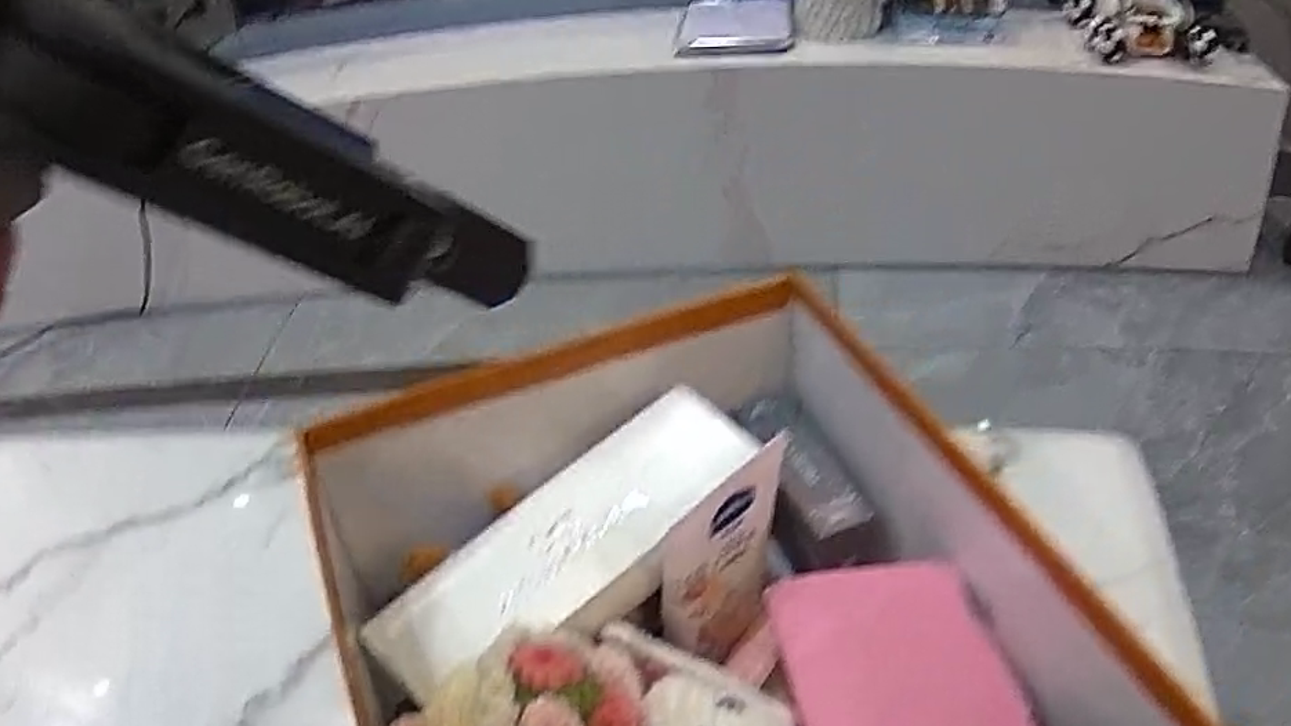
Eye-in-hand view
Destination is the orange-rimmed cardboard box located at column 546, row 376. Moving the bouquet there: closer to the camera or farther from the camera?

Farther

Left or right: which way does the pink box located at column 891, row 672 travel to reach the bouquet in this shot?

Left

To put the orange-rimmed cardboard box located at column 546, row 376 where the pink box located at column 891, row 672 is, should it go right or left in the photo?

Right

